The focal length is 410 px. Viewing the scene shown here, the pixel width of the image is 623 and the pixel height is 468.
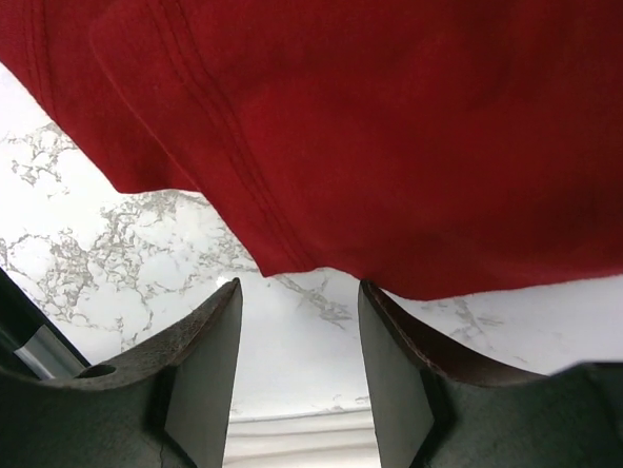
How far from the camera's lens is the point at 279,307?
186 mm

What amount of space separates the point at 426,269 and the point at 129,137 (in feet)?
0.385

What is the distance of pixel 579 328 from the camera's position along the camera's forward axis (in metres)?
0.161

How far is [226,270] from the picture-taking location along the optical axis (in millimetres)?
181

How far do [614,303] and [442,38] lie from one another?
11.7 cm

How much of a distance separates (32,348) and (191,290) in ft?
0.437

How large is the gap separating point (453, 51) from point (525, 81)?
0.075ft

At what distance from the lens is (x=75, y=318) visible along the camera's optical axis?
22.1 centimetres

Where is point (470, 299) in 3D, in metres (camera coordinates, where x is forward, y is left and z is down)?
(0.164, -0.063, 0.026)

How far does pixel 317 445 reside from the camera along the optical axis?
0.215m

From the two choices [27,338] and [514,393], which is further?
[27,338]

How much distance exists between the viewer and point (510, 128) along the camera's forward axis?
121 millimetres

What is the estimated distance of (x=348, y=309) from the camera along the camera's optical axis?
7.03 inches

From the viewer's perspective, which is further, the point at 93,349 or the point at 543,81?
the point at 93,349

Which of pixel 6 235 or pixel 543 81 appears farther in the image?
pixel 6 235

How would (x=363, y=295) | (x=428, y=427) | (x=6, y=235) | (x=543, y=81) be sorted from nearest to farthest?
(x=428, y=427) < (x=543, y=81) < (x=363, y=295) < (x=6, y=235)

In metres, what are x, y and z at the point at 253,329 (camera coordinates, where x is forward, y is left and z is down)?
(0.197, 0.028, 0.046)

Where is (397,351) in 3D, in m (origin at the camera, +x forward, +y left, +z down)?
(0.091, -0.019, 0.026)

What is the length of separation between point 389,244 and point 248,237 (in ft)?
0.179

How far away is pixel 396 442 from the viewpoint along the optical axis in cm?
9.4

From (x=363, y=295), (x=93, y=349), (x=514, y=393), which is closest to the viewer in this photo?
(x=514, y=393)

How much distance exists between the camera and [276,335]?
19.6 centimetres

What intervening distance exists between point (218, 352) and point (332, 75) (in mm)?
84
